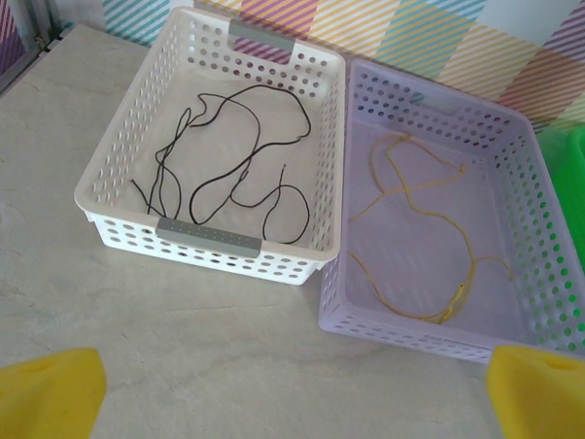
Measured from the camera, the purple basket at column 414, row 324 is 29.5 cm away.
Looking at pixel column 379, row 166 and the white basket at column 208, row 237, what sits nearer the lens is the white basket at column 208, row 237.
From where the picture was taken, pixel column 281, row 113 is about 50.0 cm away.
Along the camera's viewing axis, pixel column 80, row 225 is 35.2 cm out.
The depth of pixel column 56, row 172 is 37.6 cm.
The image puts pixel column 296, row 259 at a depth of 30.5 cm.
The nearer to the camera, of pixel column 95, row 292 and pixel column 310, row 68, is pixel column 95, row 292.
